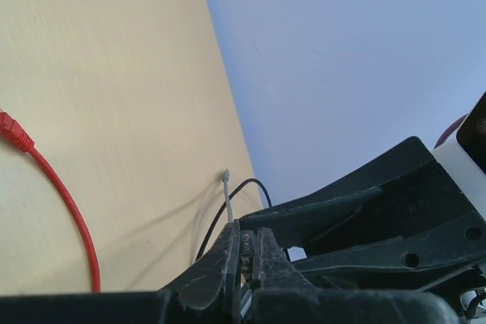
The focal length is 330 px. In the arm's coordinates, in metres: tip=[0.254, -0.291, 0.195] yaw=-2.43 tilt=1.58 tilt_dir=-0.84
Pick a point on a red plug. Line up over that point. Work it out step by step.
Red plug: pixel (10, 130)
Going straight down, the gripper lands: left of the image
Error right in the image ~ -0.050 m (as if seen from straight overhead; perspective puts the point's pixel right of the landing spot)
Error up in the image ~ 0.098 m
Image right, in the arm's axes = (cos(yaw), sin(yaw)) = (cos(-2.43), sin(-2.43)) = (-0.757, -0.653)
Image up, in the arm's axes = (-sin(yaw), cos(yaw)) = (0.653, -0.757)
Move = error right * image right + error up * image up = -0.050 * (-0.757, -0.653) + 0.098 * (0.653, -0.757) = (0.102, -0.042) m
New position = tip + move = (0.254, -0.291) + (0.102, -0.042) = (0.356, -0.333) m
Distance to move = sqrt(0.102**2 + (-0.042)**2) = 0.110 m
Lined up to begin with (within 0.02 m)? 0.110 >= 0.02, so no
